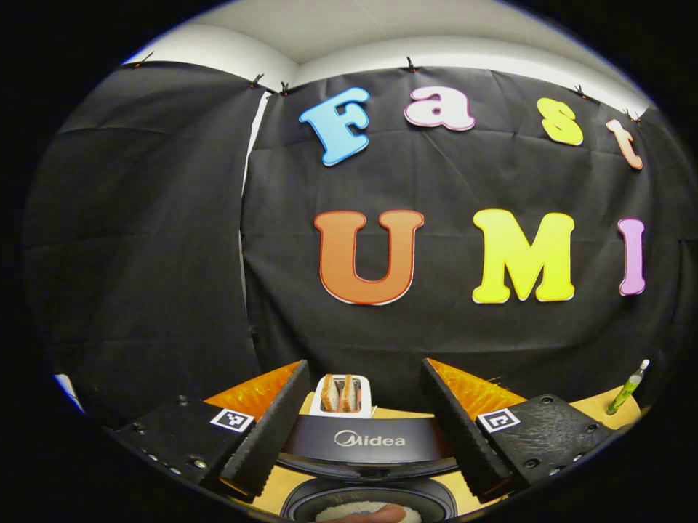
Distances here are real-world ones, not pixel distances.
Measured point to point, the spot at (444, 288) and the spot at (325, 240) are 345 millimetres apart.
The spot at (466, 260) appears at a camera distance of 526 millimetres.
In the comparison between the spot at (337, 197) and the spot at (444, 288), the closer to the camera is the spot at (444, 288).
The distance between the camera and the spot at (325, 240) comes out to 629 millimetres.
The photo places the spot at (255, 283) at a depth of 708 millimetres.
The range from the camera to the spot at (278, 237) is 670 millimetres.
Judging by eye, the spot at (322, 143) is 647 millimetres from the camera.
